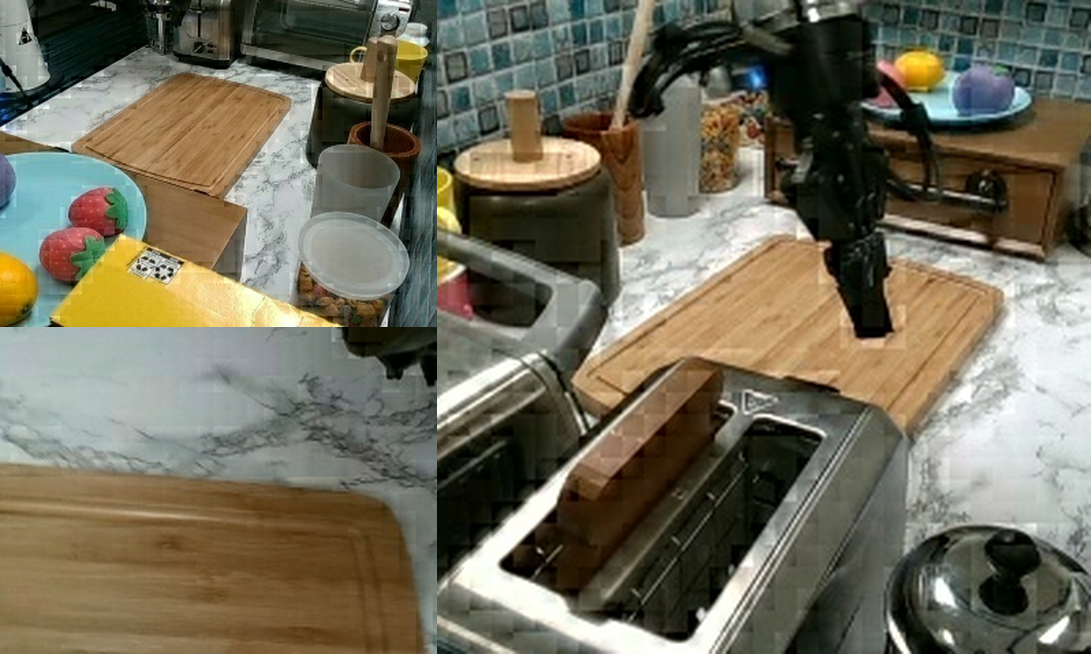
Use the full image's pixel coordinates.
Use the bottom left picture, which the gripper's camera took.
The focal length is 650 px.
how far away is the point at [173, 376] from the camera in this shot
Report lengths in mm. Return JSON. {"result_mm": 349}
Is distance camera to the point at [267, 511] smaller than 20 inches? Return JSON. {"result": true}
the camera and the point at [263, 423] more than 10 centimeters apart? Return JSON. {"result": true}
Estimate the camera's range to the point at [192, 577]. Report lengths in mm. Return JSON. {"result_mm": 284}
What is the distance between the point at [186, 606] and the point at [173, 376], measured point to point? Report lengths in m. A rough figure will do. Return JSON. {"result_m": 0.13}
